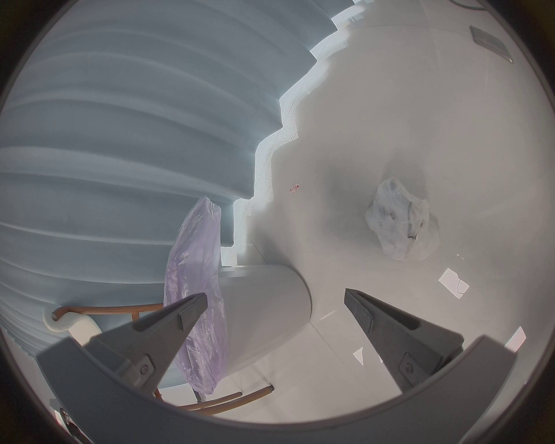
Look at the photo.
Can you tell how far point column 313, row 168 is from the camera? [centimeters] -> 34.1
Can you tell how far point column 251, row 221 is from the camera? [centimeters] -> 51.8
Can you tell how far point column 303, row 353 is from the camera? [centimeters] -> 29.8
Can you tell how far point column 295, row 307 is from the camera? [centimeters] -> 27.2
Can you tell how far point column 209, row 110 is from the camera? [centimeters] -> 30.8
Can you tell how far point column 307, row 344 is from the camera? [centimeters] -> 29.5
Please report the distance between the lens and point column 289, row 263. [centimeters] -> 37.3
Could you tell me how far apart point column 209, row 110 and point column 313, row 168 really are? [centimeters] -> 30.3
